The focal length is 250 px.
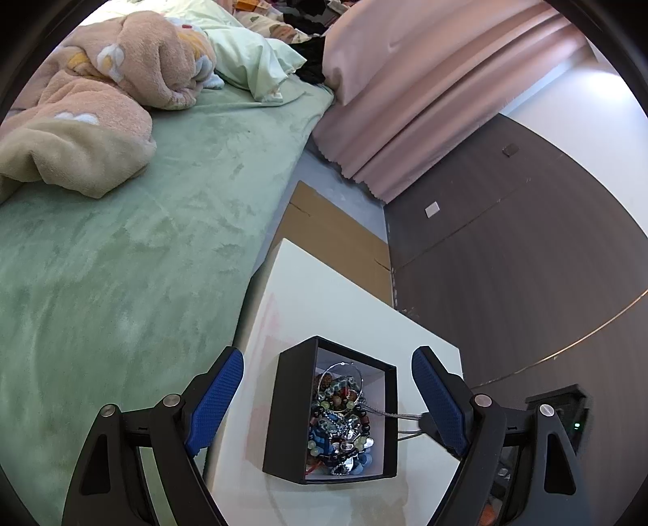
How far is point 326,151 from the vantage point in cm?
146.8

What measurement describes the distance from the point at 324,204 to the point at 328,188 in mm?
186

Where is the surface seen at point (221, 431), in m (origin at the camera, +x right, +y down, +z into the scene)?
(-0.081, 0.118, 0.157)

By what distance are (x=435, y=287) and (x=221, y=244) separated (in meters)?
1.017

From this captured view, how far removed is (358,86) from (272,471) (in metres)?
1.554

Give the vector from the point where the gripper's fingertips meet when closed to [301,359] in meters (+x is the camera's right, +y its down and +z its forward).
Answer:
(-0.018, 0.026, 0.058)

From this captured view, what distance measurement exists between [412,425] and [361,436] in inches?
5.60

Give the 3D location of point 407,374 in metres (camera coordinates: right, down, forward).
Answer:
(0.121, 0.138, 0.336)

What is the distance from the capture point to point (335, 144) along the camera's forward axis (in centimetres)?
140.6

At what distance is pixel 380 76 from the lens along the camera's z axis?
103.2 centimetres

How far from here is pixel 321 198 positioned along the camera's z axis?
4.271 feet

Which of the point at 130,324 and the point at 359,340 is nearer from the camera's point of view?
the point at 130,324

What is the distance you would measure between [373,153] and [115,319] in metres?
1.561

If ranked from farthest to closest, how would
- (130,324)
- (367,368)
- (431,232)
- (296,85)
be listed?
(431,232), (296,85), (367,368), (130,324)

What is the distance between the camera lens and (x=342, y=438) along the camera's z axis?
0.608ft

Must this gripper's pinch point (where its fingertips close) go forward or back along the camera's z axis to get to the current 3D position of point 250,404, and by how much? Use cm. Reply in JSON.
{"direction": "forward", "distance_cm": 5.3}

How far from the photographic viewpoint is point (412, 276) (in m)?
1.220

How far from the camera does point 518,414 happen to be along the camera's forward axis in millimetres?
56

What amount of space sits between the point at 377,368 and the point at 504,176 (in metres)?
1.245

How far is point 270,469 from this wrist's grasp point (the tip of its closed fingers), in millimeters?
119

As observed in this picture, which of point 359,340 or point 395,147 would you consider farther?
point 395,147

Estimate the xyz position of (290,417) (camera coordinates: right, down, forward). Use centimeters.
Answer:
(-2.6, 10.1, 16.3)

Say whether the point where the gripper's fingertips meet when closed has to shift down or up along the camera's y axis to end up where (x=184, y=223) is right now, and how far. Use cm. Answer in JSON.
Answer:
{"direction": "up", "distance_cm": 9.5}

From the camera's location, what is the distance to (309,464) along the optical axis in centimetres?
17.0

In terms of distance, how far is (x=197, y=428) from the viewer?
2.44 inches

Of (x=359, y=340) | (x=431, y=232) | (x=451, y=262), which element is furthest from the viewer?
(x=431, y=232)

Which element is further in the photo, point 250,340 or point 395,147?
point 395,147
